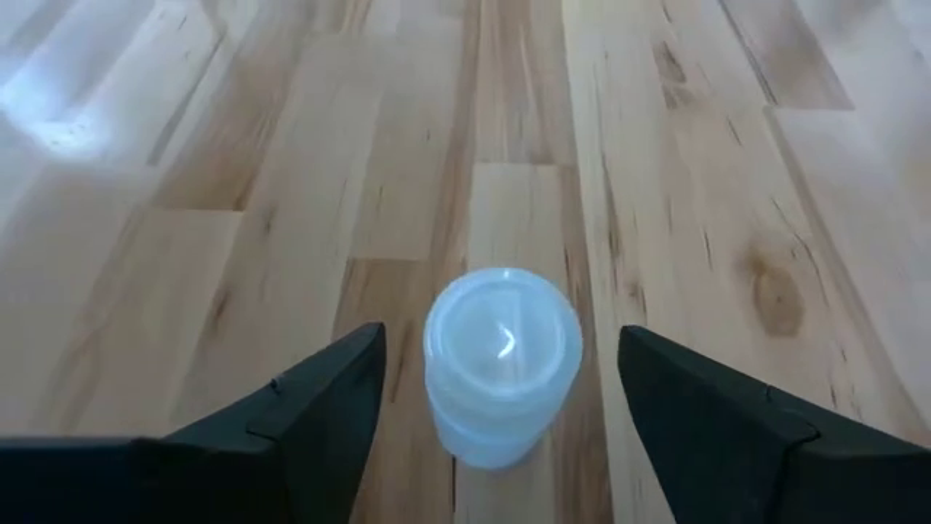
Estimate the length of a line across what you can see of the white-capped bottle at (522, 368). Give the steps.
Physical size ~ 3.0 cm
Opposite edges: (425, 368), (578, 368)
Apparent size = 578 - 425 = 153 px
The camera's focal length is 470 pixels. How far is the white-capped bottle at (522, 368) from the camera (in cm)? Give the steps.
Distance from the camera = focal length * physical size / apparent size = 470 * 3.0 / 153 = 9.2 cm
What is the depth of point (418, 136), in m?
0.204
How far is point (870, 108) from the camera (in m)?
0.216
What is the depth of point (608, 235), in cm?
17.8
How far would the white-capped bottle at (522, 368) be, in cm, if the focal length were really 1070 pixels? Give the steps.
Distance from the camera = focal length * physical size / apparent size = 1070 * 3.0 / 153 = 21.0 cm
